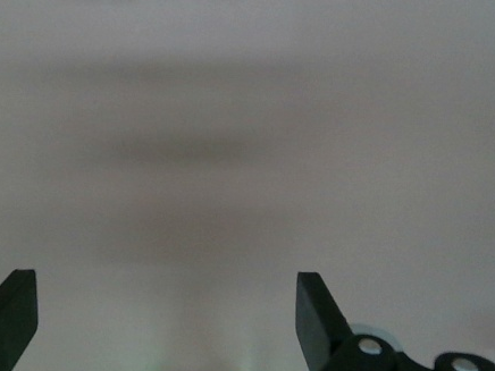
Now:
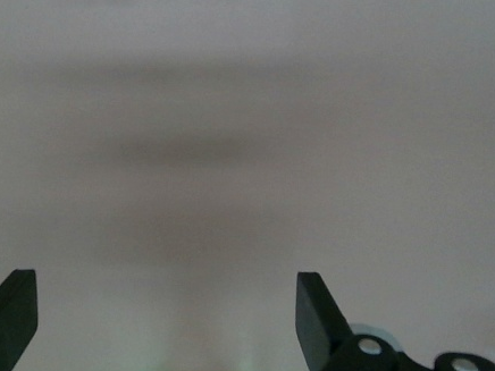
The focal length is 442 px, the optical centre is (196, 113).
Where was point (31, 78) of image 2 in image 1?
[33, 77]
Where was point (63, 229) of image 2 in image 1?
[64, 228]
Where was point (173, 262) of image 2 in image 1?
[174, 262]
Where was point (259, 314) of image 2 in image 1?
[260, 314]
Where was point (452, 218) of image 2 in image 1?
[453, 219]
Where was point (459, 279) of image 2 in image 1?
[459, 280]
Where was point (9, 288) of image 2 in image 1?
on the gripper
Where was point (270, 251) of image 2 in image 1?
[271, 251]
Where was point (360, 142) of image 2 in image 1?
[362, 142]
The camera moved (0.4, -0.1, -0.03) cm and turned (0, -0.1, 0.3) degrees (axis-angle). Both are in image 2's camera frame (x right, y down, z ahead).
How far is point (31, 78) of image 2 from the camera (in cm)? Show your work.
In image 1: (33, 77)
Lens distortion: small
Without the rotation = (33, 77) rotated by (0, 0.1, -0.3) degrees = (34, 78)
Shift in x = 34 - 31 = 3 px, too small to triangulate
Depth by eye ≈ 53.6 cm
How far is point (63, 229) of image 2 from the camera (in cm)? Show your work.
In image 1: (64, 228)
Lens distortion: small
Without the rotation = (64, 228) rotated by (0, 0.1, -0.3) degrees = (65, 229)
Shift in x = 65 - 63 = 2 px, too small to triangulate
Depth by eye ≈ 59.8 cm
